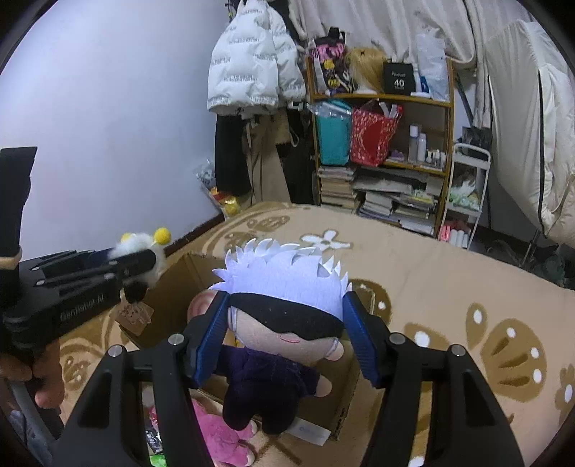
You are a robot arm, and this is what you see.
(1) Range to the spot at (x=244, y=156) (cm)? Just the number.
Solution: 108.7
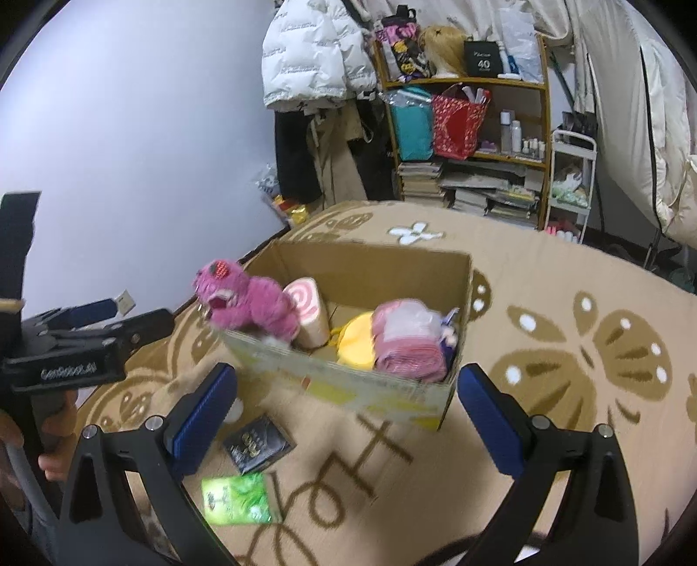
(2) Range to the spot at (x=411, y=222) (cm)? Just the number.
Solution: 53.3
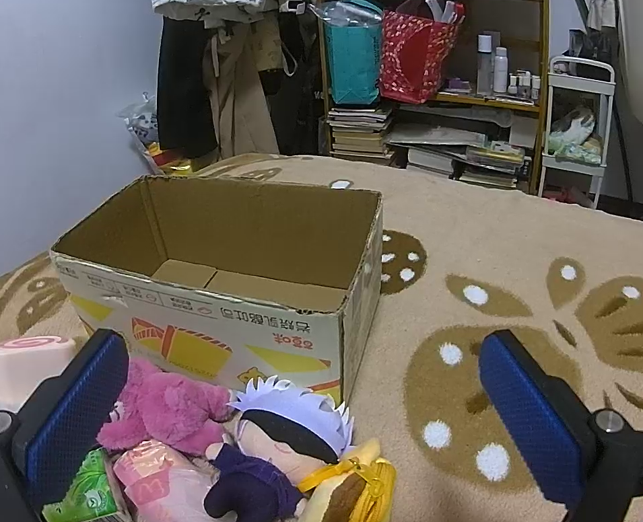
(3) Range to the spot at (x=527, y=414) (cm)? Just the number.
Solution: 8.2
